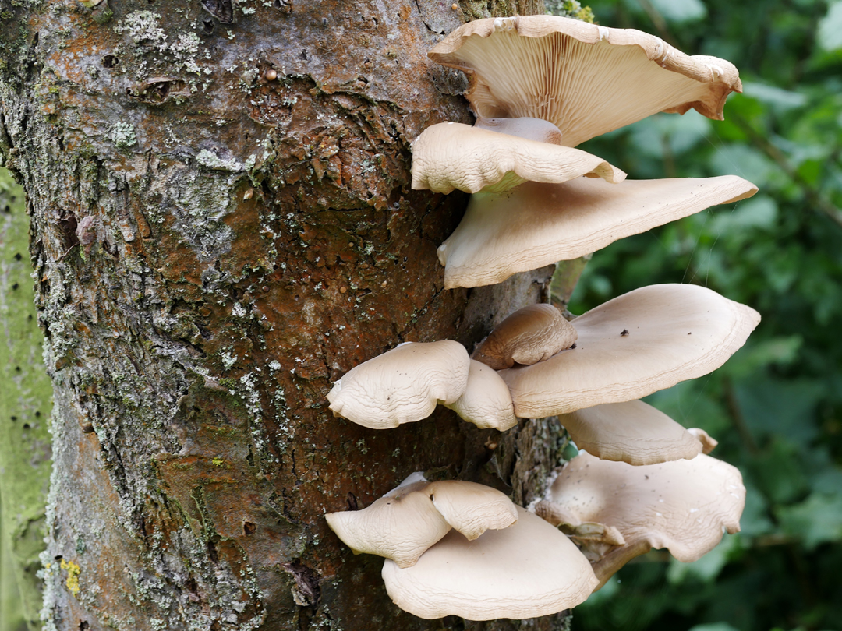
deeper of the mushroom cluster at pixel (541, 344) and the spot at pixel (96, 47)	the mushroom cluster at pixel (541, 344)
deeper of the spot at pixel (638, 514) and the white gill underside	the spot at pixel (638, 514)
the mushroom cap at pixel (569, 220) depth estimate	28.7 cm
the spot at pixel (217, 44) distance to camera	27.4 cm
